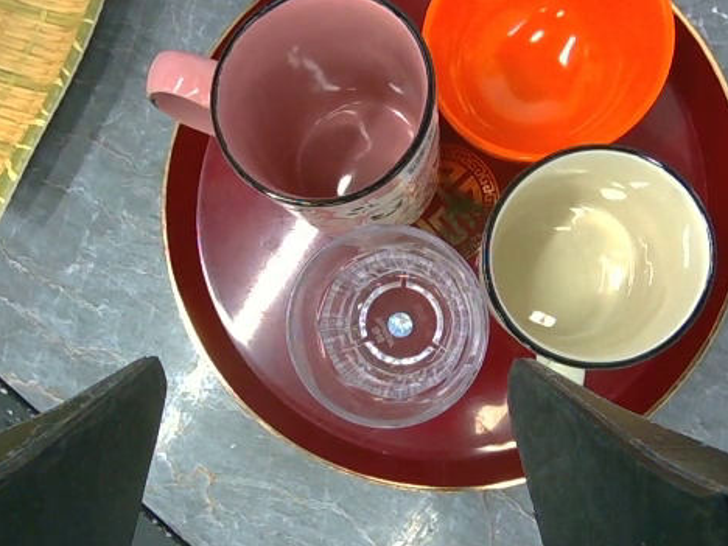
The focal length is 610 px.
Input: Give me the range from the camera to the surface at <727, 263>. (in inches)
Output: 11.8 in
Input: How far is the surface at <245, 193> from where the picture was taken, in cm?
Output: 35.4 cm
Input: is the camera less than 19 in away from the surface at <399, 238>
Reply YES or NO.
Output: YES
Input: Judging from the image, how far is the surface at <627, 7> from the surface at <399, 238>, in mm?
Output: 152 mm
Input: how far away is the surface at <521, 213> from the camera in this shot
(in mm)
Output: 282 mm
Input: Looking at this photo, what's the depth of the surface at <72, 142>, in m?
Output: 0.380 m
